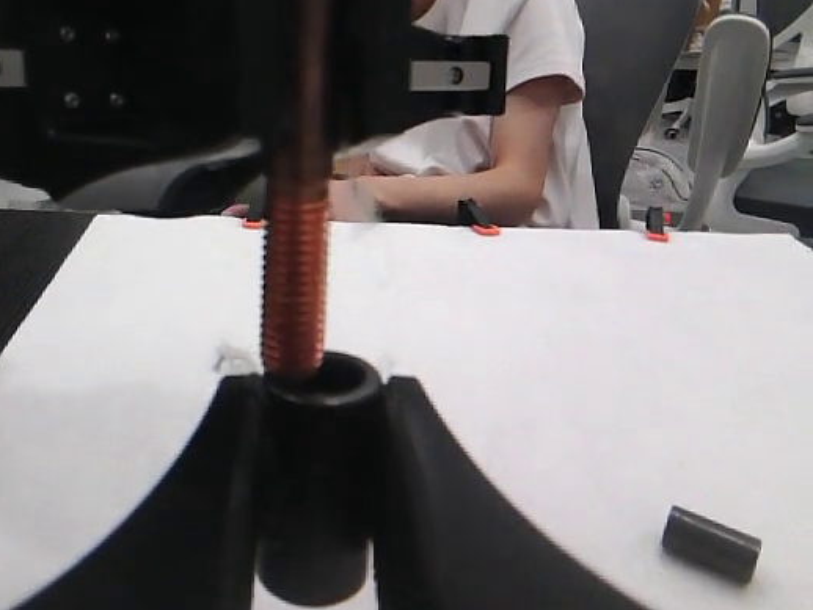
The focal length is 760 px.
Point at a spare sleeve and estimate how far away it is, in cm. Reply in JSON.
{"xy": [711, 543], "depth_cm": 29.8}
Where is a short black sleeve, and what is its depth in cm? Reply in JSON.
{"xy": [314, 485], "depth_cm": 9.9}
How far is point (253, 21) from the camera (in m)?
0.09
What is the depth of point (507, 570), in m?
0.07
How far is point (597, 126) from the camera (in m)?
1.14
